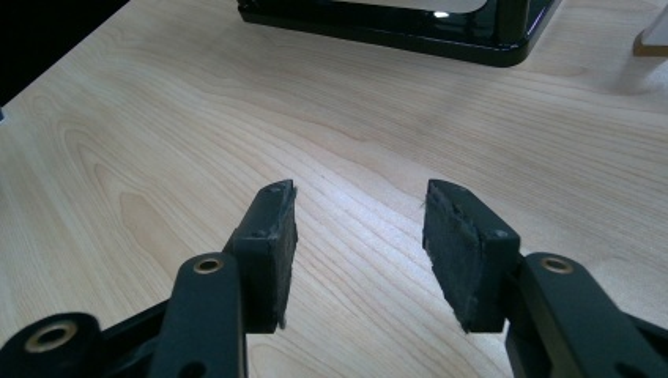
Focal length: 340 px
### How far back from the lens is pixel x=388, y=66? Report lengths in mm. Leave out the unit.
240

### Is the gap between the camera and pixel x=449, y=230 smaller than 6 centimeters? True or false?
false

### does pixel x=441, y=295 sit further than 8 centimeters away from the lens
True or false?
true

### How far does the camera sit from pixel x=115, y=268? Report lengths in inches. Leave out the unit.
8.9

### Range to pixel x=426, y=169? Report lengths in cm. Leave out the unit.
18.9

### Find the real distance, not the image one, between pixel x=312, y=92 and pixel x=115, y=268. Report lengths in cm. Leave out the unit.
18.2

